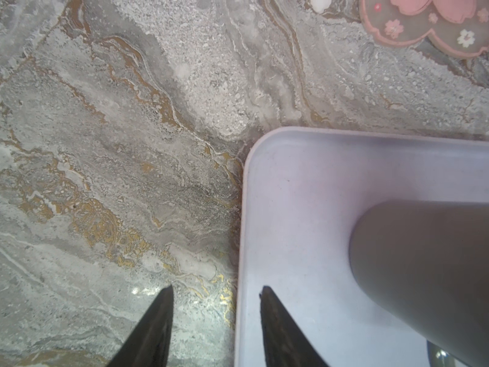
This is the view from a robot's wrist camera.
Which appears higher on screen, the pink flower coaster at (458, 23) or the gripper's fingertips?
The pink flower coaster at (458, 23).
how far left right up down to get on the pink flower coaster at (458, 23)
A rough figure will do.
Right: 206 millimeters, up: 120 millimeters.
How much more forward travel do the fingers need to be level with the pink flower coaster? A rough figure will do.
Approximately 146 millimeters.
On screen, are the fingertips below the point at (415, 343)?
No.
